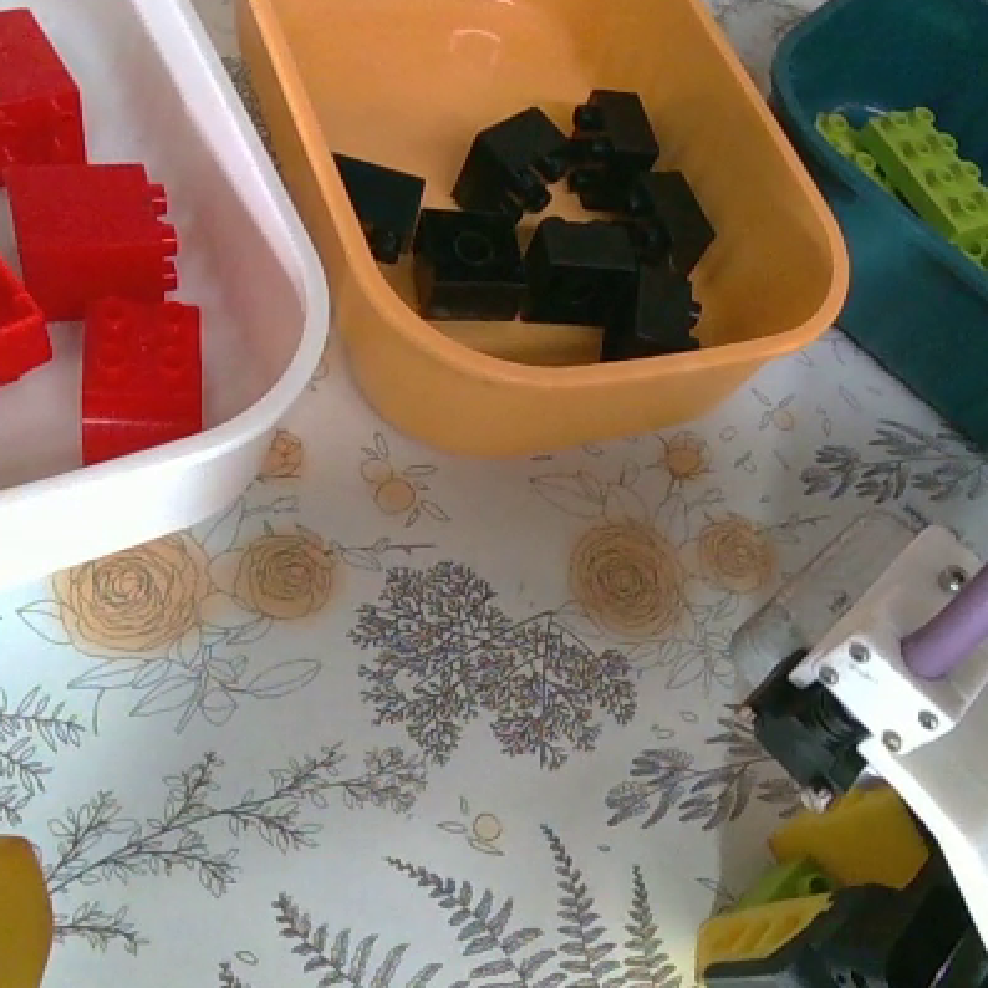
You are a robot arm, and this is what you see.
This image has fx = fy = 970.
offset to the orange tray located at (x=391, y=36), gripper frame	0.050 m to the left, 0.078 m up, 0.365 m forward
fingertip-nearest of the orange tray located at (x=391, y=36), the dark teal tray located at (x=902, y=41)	the orange tray
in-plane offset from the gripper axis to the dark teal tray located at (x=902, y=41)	0.170 m to the right, 0.078 m up
